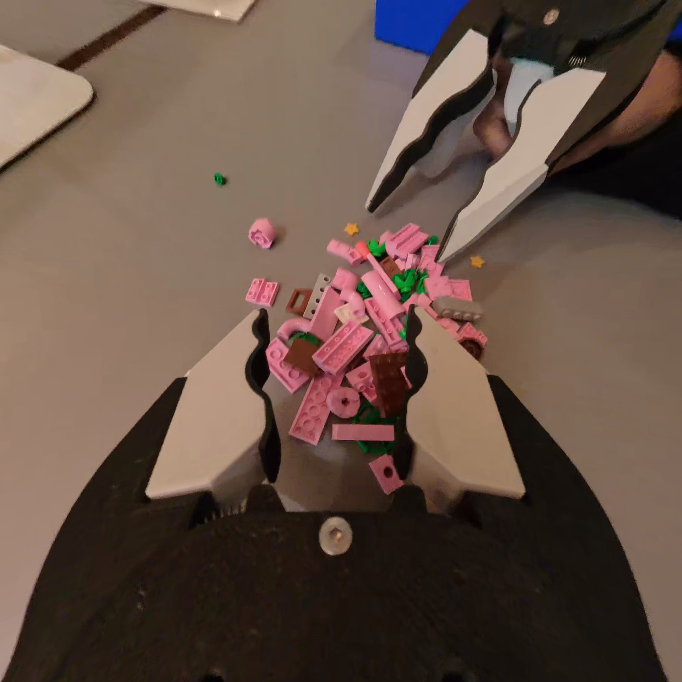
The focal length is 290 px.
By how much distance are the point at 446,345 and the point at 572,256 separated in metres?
0.178

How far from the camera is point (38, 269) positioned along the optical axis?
0.179 meters

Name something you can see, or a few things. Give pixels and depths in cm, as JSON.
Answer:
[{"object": "small green stud", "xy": [220, 179], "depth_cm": 21.1}, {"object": "grey tabletop", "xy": [148, 296], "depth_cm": 17.7}]

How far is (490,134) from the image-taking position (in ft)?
0.639

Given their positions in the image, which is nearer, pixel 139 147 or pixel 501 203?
pixel 501 203

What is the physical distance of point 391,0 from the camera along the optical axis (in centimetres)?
26.9

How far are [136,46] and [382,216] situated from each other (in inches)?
11.72

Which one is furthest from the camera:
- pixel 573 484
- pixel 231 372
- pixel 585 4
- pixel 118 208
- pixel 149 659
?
pixel 118 208

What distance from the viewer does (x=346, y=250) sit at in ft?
0.640

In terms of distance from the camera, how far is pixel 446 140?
189 millimetres

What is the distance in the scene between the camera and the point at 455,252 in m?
0.166

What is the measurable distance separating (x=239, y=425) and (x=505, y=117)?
0.235 meters

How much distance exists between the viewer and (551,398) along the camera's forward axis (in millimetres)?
169

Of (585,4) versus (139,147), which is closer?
(585,4)

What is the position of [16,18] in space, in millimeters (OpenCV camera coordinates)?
(-313, -311, 276)

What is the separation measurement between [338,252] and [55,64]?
1.048 feet

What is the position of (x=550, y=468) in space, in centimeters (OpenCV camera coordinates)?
(4.8, 2.9, 6.5)

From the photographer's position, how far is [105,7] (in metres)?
0.292
